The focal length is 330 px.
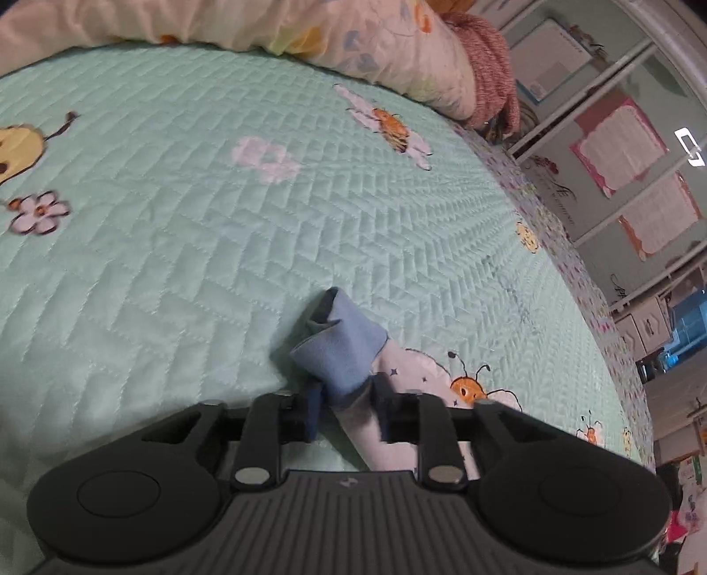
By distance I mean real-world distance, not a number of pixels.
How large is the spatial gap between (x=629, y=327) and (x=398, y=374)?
248.8 centimetres

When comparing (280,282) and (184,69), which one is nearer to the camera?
(280,282)

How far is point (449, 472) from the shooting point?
6.3 cm

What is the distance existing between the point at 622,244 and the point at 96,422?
2494 mm

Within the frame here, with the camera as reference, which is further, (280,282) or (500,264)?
(500,264)

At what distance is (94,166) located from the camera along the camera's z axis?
0.134 m

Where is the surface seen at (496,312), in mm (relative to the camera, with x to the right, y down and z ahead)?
(162, 13, 335)

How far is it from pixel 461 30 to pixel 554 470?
121.8cm

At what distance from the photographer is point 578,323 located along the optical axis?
59.7 cm

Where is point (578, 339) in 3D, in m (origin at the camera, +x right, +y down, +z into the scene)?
(0.463, 0.080, 0.541)

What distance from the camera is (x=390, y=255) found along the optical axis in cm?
26.1

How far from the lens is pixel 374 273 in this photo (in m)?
0.237

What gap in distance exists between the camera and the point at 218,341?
0.141m

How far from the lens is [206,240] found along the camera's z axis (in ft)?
0.533

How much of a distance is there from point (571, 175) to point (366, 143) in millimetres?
2075

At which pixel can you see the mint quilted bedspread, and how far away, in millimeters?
[176, 265], 145 millimeters

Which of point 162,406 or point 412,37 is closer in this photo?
point 162,406

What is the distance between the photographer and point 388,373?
17.0cm
